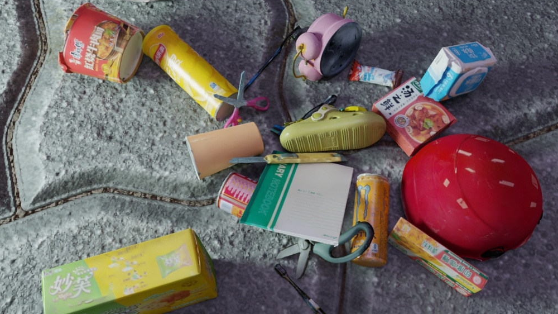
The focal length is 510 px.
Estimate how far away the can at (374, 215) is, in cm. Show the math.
Edge pixels: (374, 173), (368, 266)
Actual span across the view ≈ 15.5 cm
Apparent span = sqrt((374 - 368)^2 + (266 - 173)^2) = 93 px
Distance = focal length * actual span / apparent span = 510 * 15.5 / 93 = 85.0 cm
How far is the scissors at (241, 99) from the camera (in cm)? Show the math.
Edge pixels: (224, 128), (263, 96)
Actual span across the view ≈ 9.0 cm
Apparent span = sqrt((263 - 224)^2 + (128 - 96)^2) = 50 px
Distance = focal length * actual span / apparent span = 510 * 9.0 / 50 = 91.8 cm
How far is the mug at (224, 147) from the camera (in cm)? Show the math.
Edge pixels: (190, 157), (261, 137)
Actual span across the view ≈ 13.0 cm
Apparent span = sqrt((261 - 190)^2 + (157 - 137)^2) = 74 px
Distance = focal length * actual span / apparent span = 510 * 13.0 / 74 = 89.6 cm
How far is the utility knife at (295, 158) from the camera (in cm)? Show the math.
Edge pixels: (230, 159), (344, 157)
Actual span across the view ≈ 19.9 cm
Apparent span = sqrt((344 - 230)^2 + (159 - 157)^2) = 114 px
Distance = focal length * actual span / apparent span = 510 * 19.9 / 114 = 89.0 cm
